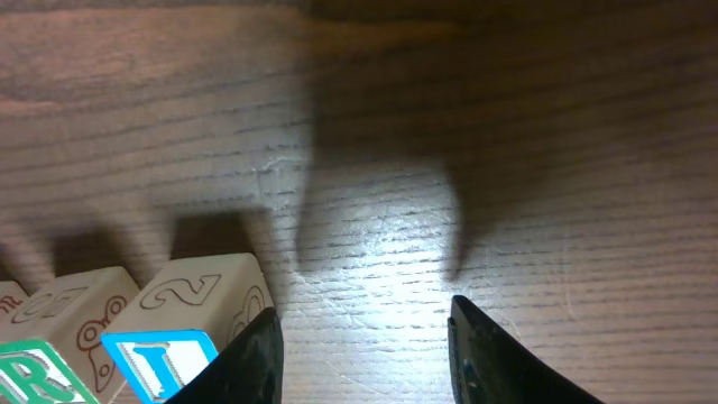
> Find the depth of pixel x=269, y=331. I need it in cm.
8.4 cm
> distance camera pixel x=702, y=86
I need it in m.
0.075 m
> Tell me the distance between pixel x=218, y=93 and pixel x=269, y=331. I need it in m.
0.058 m
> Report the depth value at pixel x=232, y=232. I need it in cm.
10.6 cm
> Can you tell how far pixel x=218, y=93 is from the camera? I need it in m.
0.088 m
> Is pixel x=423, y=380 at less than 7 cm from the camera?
no
